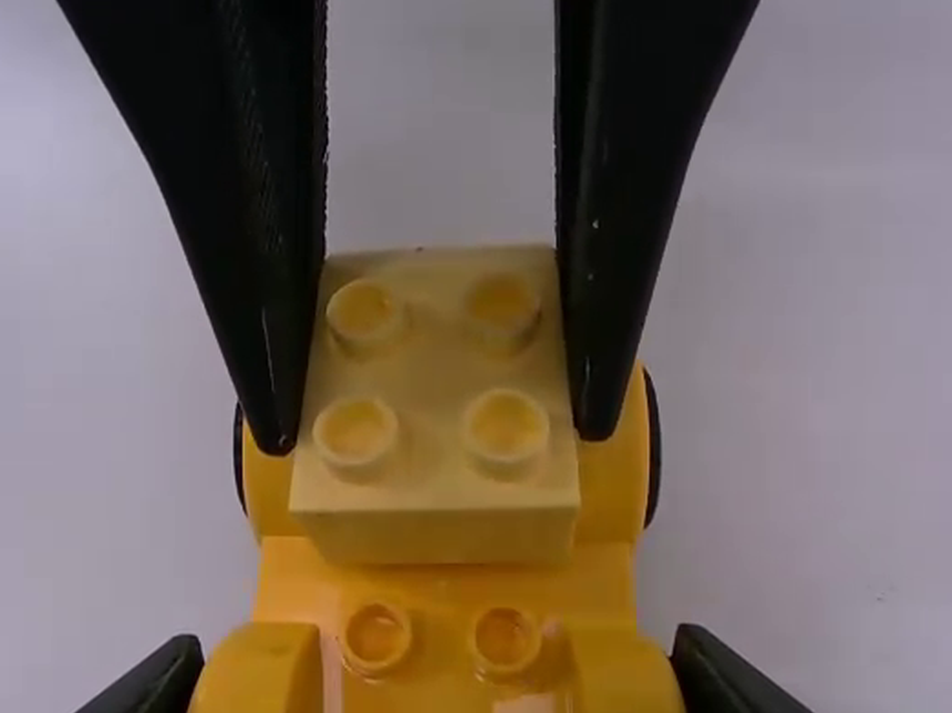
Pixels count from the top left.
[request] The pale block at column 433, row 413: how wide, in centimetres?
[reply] 3.3 centimetres wide.
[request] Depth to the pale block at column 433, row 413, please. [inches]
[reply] Approximately 3.5 inches.
